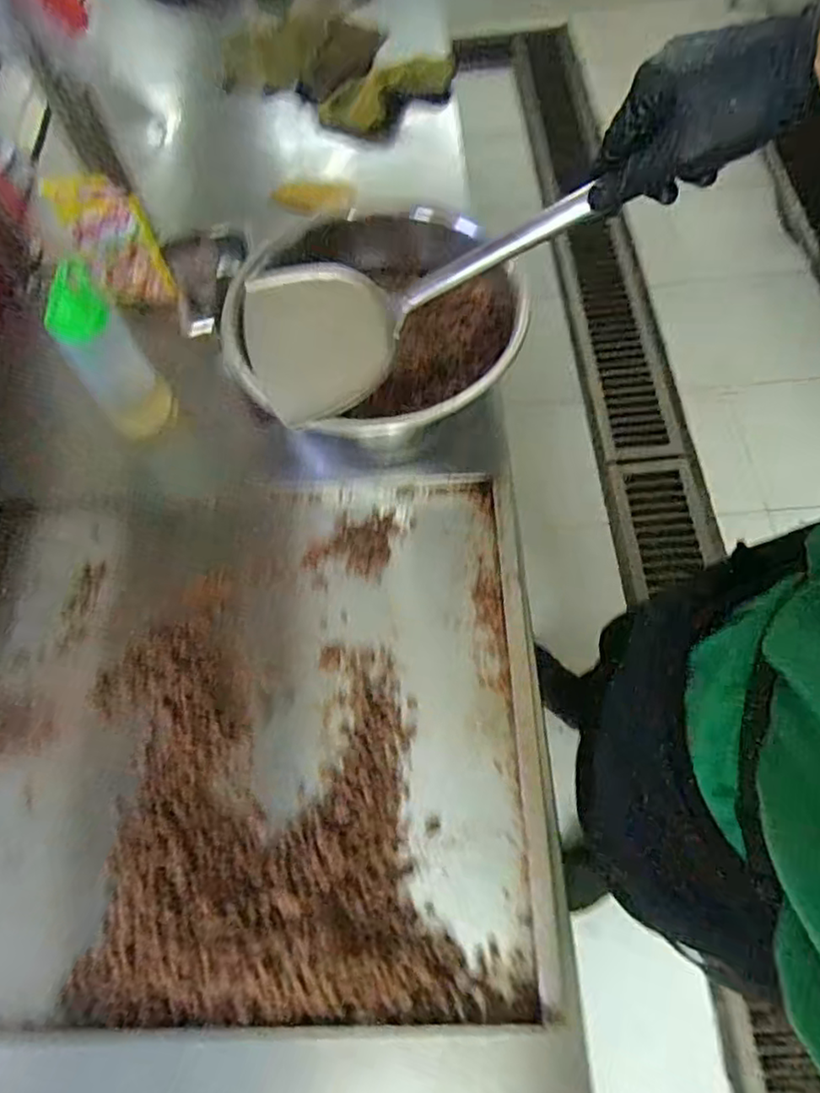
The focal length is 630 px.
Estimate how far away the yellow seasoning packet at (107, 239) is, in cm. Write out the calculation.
Edges: (73, 173), (157, 306)
Actual span ≈ 20.8 cm
Span in the image = √((157 − 73)² + (306 − 173)²) = 157 px
Depth = focal length × actual span ÷ span in the image = 630 × 20.8 ÷ 157 = 83.5 cm
